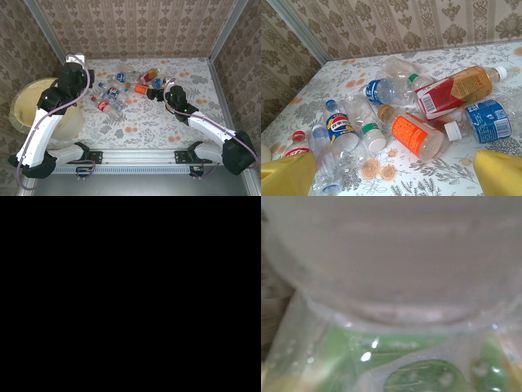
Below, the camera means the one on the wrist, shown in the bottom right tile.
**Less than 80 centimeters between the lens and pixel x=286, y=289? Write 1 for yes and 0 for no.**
1

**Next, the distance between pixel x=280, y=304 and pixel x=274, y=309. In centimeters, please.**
My estimate is 2.5 centimeters.

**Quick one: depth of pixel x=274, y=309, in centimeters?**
Roughly 58.8 centimeters from the viewpoint.

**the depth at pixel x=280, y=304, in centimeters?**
Depth: 61.0 centimeters.

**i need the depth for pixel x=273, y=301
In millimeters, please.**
Somewhere near 580 millimeters.

